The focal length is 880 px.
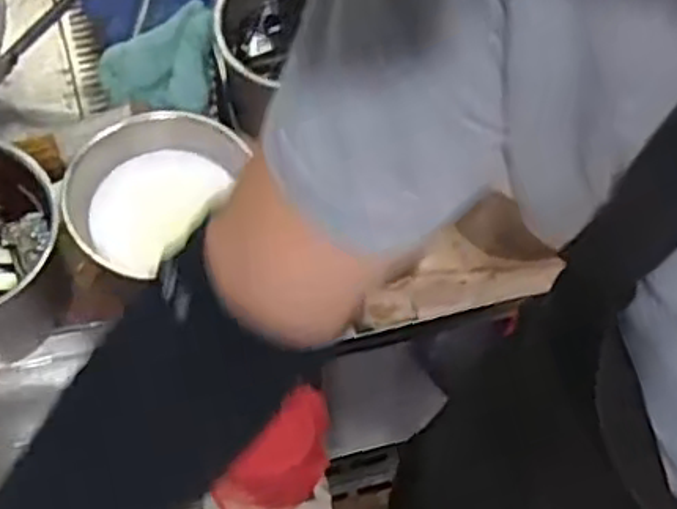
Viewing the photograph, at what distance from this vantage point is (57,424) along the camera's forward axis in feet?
1.422

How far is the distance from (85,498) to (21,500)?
0.033 meters

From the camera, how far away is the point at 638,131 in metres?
0.278

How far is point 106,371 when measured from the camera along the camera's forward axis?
1.419ft

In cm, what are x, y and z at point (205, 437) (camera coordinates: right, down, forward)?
(-7.0, 9.6, 44.9)

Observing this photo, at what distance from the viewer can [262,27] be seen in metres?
0.897

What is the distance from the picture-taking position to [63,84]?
3.180 ft

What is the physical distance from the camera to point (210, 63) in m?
0.855

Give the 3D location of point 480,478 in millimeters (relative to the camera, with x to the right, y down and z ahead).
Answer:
(124, 198, 764)

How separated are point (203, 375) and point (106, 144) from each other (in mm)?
406

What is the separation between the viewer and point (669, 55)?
10.19 inches

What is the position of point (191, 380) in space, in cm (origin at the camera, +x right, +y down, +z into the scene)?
(-7.6, 6.5, 44.3)

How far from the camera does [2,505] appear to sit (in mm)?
432

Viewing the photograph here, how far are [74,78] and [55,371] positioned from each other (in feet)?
1.114

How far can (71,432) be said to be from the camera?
43.6cm

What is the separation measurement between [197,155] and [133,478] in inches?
16.80
